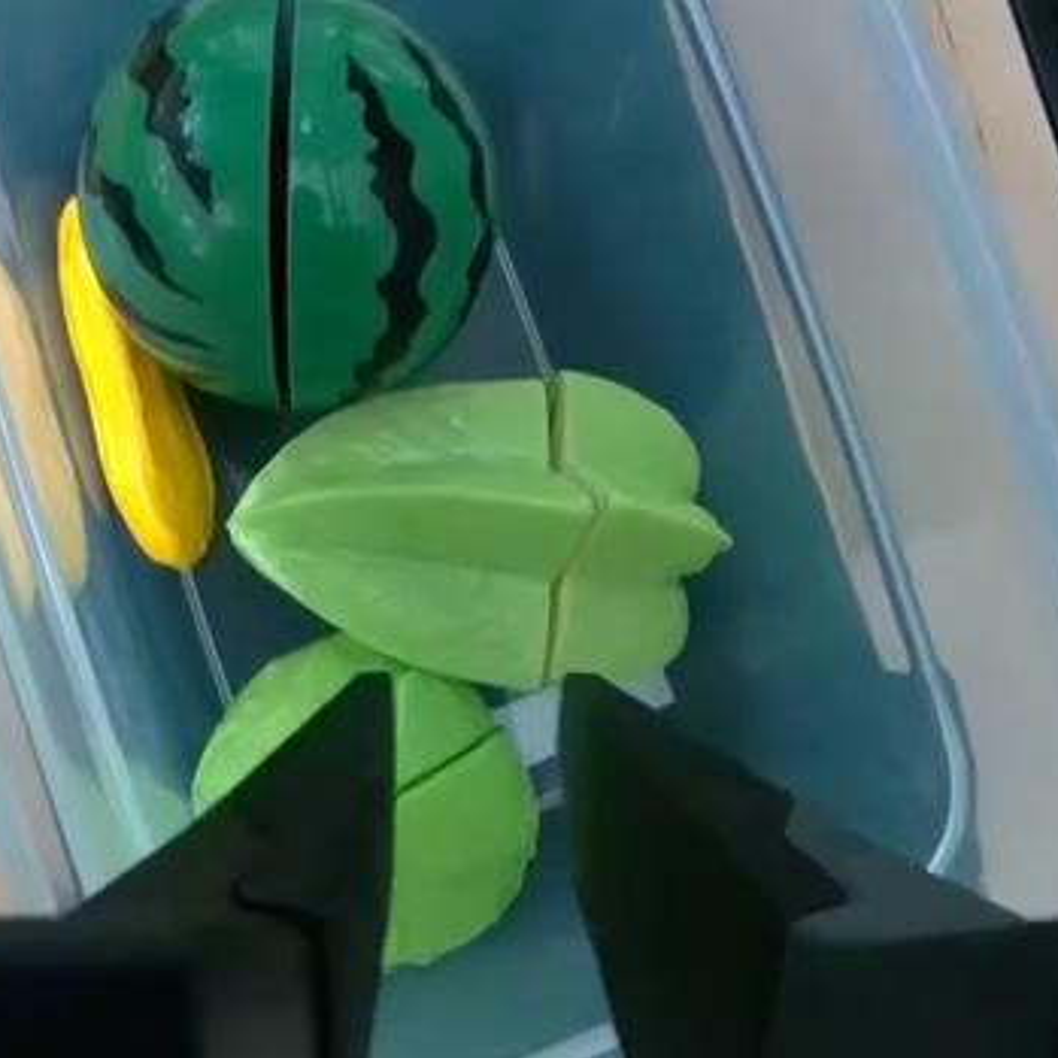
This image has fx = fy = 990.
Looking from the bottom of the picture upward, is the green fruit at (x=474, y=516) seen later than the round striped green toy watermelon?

no

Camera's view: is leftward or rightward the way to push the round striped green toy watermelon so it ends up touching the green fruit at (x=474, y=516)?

rightward

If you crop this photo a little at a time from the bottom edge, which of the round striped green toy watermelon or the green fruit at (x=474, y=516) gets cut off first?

the green fruit

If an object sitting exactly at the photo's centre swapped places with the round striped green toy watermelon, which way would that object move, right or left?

left

